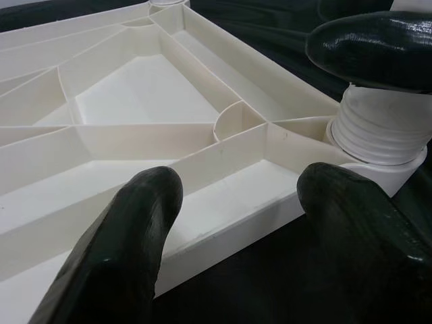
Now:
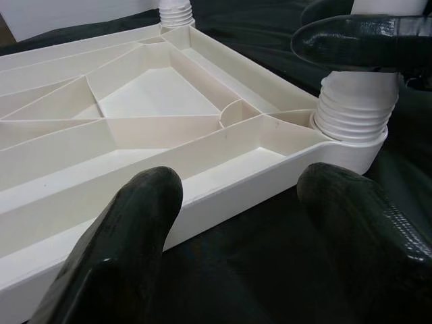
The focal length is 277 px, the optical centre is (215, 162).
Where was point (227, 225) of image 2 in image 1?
[222, 265]
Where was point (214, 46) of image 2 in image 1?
[211, 31]
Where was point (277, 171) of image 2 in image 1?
[286, 203]
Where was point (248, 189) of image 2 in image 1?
[250, 226]
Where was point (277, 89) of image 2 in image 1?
[283, 86]
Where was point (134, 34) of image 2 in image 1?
[119, 15]
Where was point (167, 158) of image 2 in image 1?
hidden
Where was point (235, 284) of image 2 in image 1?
out of view
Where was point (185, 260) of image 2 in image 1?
[170, 313]
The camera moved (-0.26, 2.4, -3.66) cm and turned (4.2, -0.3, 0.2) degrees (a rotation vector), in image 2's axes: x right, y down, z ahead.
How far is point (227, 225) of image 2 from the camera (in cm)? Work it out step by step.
Same point in image 1: (222, 265)
Lens distortion: small
With the camera's turn undone = (222, 265) rotated by (-4.2, 0.3, -0.2) degrees = (224, 289)
Disparity in y = 289 - 225 = 64 px
Pixels from centre = 289 - 162 = 127 px
Depth = (focal length * move down - pixels from centre * move ahead) / disparity = (277 * 2.4 - 127 * (-3.66)) / 64 = (664.8 - (-464.82)) / 64 = 1129.62 / 64 = 17.7 cm
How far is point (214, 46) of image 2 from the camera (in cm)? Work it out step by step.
Same point in image 1: (211, 31)
Lens distortion: small
With the camera's turn undone = (211, 31) rotated by (-4.2, 0.3, -0.2) degrees = (212, 55)
Disparity in y = 55 - 46 = 9 px, too small to triangulate
Depth by eye ~ 34.0 cm
